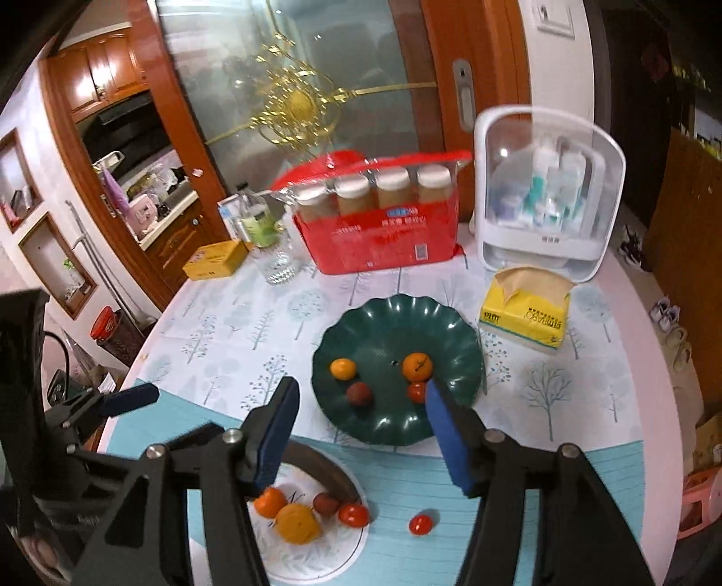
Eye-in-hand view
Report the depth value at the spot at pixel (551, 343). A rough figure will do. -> Depth: 33 centimetres.
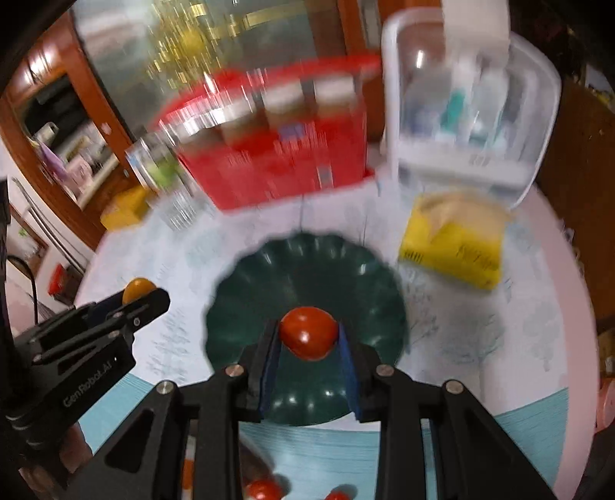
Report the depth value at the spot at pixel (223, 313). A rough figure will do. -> Depth: 29 centimetres.
